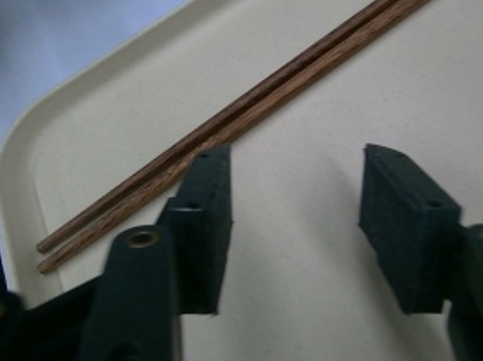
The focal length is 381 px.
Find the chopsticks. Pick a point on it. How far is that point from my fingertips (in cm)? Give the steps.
Where the fingertips would meet: pixel (295, 173), depth ≈ 11.2 cm
Chopsticks: pixel (290, 73), depth ≈ 15.7 cm
Ahead = object depth - fingertip depth = 15.7 - 11.2 = 4.5 cm
Right of the fingertips ≈ 0.1 cm
Down from the fingertips ≈ -3.9 cm
Total distance = √(ahead² + right² + down²) = √(4.5² + 0.1² + (-3.9)²) = 6.0 cm
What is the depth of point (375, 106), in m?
0.145
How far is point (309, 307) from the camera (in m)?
0.122
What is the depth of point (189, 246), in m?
0.074
